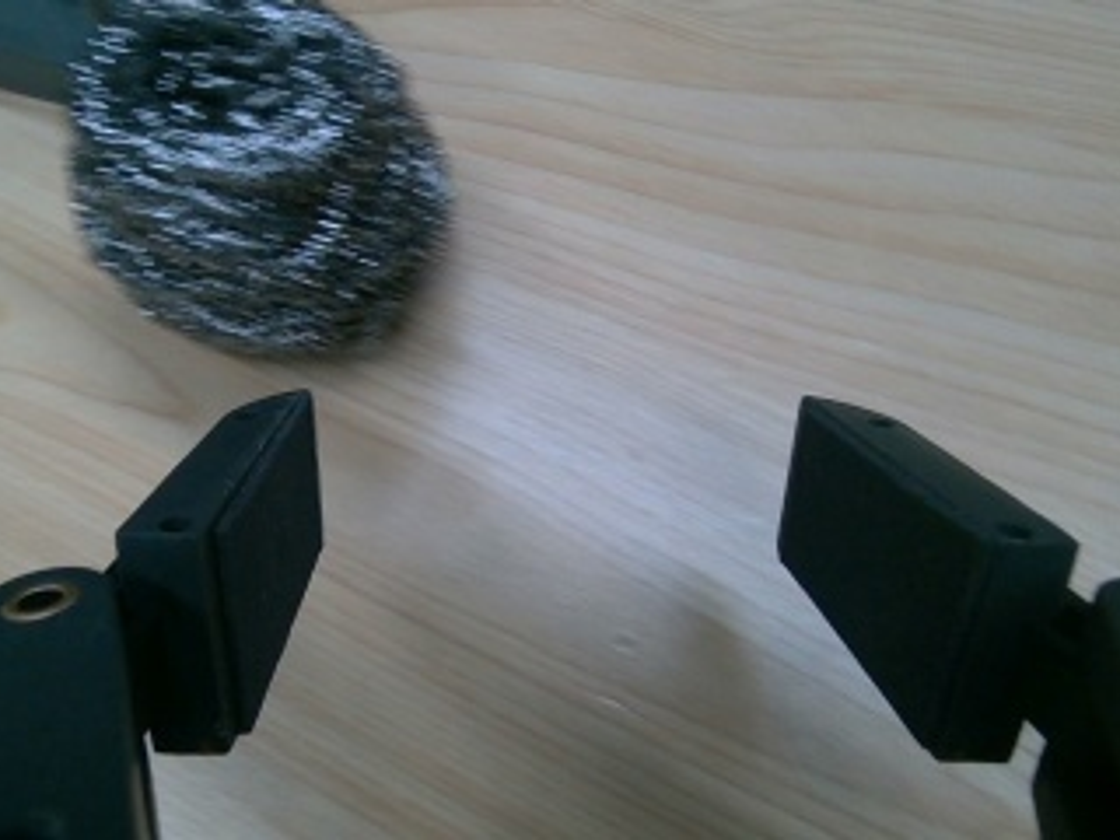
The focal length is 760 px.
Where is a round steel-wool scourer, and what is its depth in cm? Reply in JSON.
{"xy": [260, 176], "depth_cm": 10.9}
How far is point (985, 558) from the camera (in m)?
0.062
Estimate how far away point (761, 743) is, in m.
0.111
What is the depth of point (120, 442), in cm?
13.8
